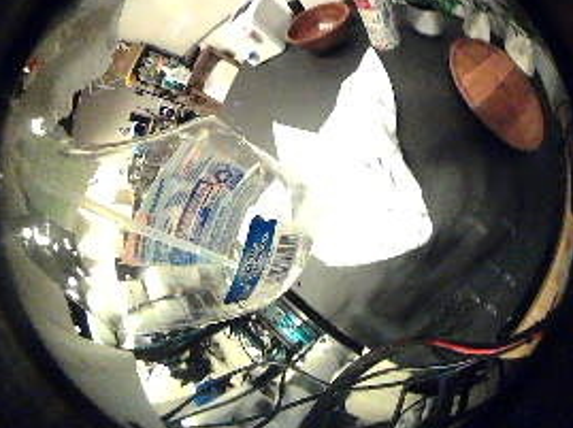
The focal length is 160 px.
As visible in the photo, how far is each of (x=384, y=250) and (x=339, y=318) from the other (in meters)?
0.191

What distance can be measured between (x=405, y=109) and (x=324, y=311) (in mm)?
447

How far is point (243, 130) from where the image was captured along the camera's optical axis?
47.6cm

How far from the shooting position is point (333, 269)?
0.315 m

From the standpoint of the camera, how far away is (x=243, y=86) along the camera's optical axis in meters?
0.486

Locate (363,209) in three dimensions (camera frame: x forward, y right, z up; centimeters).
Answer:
(23.5, 11.9, 0.4)

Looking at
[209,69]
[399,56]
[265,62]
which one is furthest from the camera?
[209,69]

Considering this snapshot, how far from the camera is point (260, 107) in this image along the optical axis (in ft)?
1.401

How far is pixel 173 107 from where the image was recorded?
2.749 meters

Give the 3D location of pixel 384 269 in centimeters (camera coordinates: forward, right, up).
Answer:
(25.6, 17.3, -10.6)

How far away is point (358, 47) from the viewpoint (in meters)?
0.234

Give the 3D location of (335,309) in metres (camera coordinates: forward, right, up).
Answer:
(0.312, 0.101, -0.208)

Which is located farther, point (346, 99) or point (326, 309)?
point (326, 309)

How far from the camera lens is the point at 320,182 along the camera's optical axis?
0.296 metres

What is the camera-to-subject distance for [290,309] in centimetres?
48.5

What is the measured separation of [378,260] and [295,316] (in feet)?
1.173

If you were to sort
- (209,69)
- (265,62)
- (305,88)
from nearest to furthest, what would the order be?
(305,88), (265,62), (209,69)

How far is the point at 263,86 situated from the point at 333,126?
1.107 ft

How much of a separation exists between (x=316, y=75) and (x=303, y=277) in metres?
0.501

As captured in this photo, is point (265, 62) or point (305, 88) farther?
point (265, 62)

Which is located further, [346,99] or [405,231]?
[346,99]

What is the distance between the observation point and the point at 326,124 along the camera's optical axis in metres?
0.288

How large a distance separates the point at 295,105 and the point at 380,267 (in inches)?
16.47
